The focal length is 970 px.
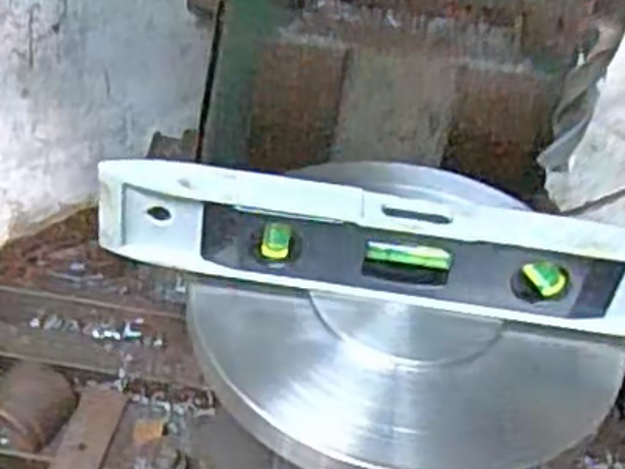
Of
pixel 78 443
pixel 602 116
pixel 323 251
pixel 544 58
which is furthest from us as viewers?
pixel 602 116

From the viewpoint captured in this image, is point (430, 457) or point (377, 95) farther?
point (377, 95)

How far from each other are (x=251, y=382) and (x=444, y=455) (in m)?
0.078

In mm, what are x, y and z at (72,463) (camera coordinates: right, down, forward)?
(-122, 117, 486)

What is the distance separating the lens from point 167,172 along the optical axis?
34.7 cm

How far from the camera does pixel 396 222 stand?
0.347 meters

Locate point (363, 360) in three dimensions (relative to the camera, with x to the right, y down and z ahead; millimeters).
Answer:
(20, 49, 377)

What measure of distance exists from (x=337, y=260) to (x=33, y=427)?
0.223 metres

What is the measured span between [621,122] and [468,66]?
0.950m

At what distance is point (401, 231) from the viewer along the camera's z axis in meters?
0.347

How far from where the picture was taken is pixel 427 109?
2.856ft

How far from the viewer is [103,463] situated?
49.0cm

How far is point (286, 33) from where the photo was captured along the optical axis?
2.856ft

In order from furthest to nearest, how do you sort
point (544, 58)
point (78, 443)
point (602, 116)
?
1. point (602, 116)
2. point (544, 58)
3. point (78, 443)

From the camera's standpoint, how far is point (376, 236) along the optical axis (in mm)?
350

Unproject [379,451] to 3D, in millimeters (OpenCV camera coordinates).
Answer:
(25, 83, 375)

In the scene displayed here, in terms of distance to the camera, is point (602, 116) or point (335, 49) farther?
point (602, 116)

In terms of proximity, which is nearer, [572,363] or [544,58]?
[572,363]

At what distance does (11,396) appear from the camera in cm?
50.3

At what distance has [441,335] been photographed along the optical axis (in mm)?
374

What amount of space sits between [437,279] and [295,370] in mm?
64

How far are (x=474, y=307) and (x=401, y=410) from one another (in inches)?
1.93

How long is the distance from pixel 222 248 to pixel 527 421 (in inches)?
5.14
